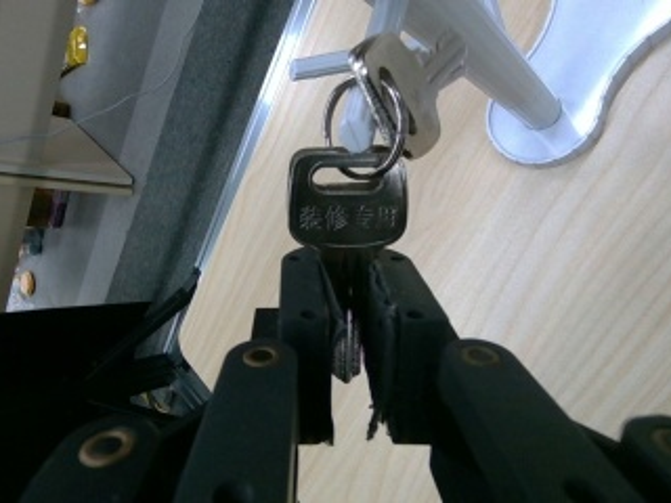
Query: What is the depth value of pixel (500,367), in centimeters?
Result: ~6.9 centimeters
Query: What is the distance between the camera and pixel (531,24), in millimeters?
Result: ~268 millimeters
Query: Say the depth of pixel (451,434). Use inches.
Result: ~2.8 inches
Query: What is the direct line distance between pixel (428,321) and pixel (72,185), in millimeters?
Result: ~1478 millimeters
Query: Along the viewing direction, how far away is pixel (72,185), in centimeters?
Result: ~130.0 centimeters
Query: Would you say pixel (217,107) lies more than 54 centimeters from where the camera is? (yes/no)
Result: Yes
